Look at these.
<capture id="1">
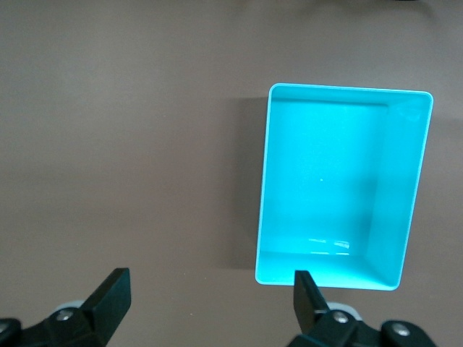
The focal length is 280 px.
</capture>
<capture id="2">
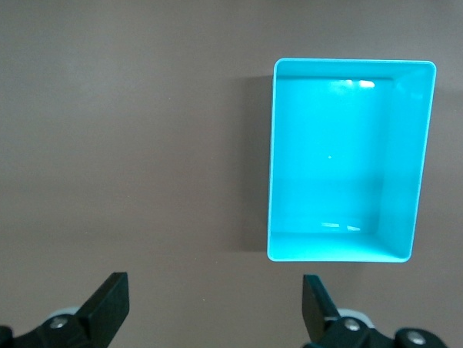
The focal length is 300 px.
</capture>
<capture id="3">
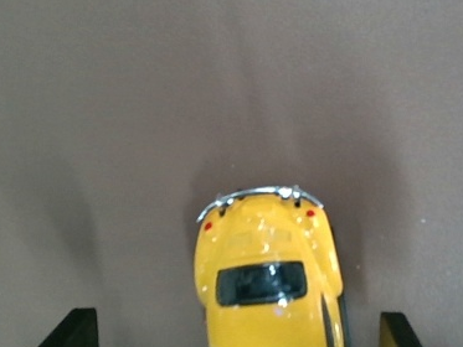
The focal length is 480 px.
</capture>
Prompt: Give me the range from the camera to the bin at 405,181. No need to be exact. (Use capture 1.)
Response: 45 cm from the camera.

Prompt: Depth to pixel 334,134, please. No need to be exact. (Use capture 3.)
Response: About 15 cm from the camera.

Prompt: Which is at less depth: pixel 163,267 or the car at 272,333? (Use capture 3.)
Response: The car at 272,333 is in front.

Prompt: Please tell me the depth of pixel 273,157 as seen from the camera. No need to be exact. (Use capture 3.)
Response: About 16 cm from the camera.

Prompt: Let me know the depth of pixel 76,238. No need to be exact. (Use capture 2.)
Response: Depth: 60 cm.

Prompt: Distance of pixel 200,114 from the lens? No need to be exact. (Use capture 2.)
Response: I'd say 55 cm.

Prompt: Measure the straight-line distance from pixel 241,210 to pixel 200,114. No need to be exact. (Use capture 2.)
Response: ~20 cm

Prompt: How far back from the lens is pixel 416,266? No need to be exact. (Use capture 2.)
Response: Roughly 59 cm from the viewpoint.

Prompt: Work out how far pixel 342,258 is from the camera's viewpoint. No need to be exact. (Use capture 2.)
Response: 48 cm.

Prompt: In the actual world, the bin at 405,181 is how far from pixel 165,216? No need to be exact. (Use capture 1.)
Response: approx 43 cm

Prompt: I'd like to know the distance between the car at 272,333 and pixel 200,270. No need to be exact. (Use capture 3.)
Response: I get 3 cm.

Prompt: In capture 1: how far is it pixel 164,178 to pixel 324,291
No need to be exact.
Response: It's about 40 cm.

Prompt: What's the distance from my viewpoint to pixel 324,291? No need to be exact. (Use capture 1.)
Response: Approximately 57 cm.

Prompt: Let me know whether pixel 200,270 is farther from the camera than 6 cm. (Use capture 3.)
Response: yes

